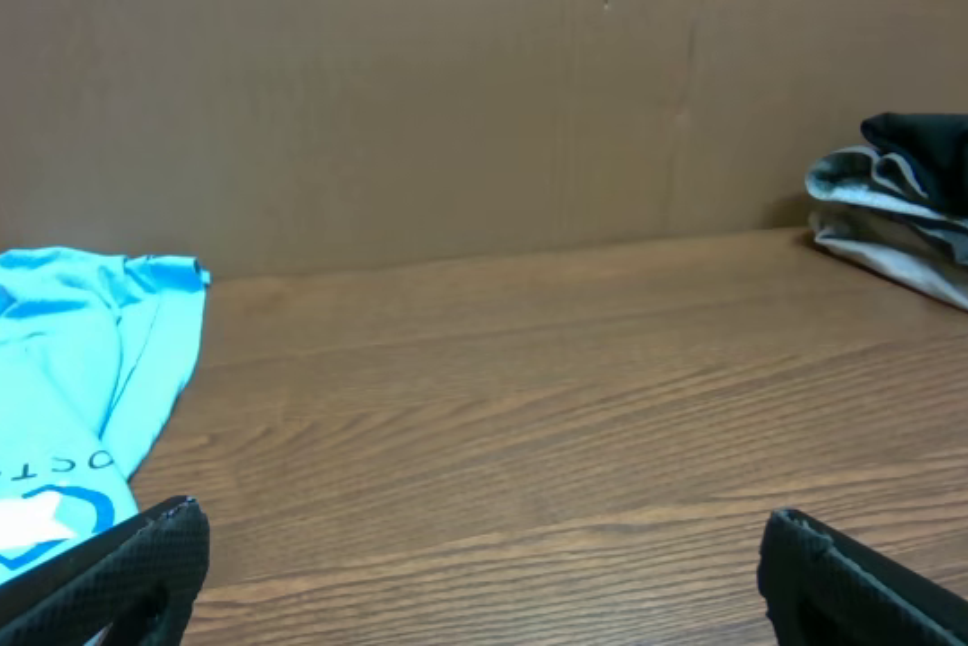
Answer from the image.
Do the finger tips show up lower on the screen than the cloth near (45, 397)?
Yes.
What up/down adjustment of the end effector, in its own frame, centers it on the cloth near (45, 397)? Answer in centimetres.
Shift 13 cm down.
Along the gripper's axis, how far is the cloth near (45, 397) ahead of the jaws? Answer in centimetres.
Roughly 24 cm ahead of the tips.
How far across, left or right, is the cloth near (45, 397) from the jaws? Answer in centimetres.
From here, 28 cm to the left.
